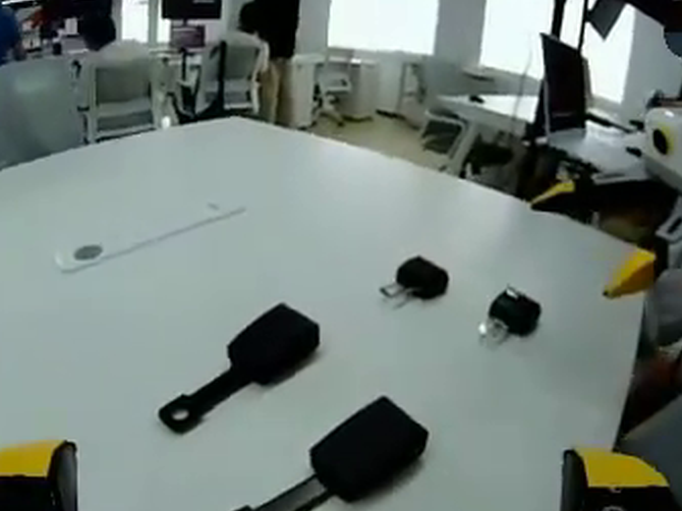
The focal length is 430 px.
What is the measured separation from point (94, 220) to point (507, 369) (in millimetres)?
575

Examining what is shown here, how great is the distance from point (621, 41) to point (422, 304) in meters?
4.047

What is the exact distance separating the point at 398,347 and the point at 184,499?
237 millimetres

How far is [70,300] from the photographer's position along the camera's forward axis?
0.391 m

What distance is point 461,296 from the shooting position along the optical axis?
1.606 ft

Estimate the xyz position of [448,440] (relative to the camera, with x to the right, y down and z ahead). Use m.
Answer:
(0.085, 0.143, 0.303)

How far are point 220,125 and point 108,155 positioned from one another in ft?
1.265

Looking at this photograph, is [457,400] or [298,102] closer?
[457,400]

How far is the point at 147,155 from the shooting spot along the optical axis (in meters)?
0.855

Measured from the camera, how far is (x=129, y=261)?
0.474 metres

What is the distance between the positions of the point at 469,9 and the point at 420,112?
129.7 centimetres

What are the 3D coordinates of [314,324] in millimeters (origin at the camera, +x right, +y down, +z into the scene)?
(-23, 60, 370)

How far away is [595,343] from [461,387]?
19.8 centimetres

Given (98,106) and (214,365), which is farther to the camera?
(98,106)

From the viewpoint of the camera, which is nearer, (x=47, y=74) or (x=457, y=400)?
(x=457, y=400)

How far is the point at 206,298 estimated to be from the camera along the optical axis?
0.433 m

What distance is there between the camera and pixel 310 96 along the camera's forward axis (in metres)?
3.636

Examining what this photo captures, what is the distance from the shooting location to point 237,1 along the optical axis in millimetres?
5451

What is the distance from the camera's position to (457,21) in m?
3.985

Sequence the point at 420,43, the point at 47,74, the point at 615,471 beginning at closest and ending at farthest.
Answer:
1. the point at 615,471
2. the point at 47,74
3. the point at 420,43

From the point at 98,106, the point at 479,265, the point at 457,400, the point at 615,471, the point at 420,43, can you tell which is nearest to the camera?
the point at 615,471

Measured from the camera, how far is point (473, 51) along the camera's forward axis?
3994 mm

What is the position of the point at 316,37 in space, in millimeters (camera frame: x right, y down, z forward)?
(-292, -2881, 5156)
